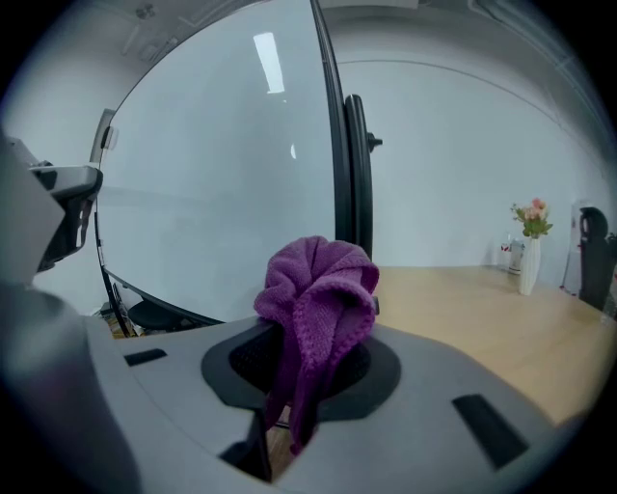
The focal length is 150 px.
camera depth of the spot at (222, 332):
7 centimetres
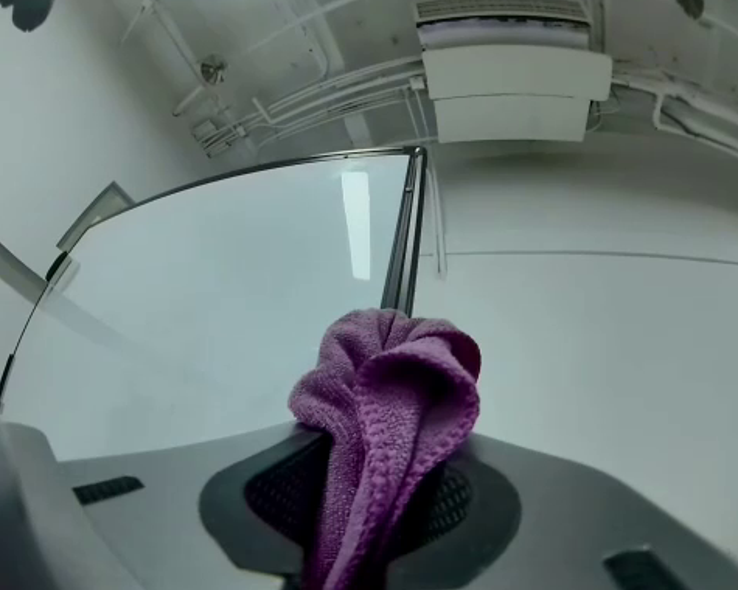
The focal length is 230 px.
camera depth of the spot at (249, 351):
16 centimetres
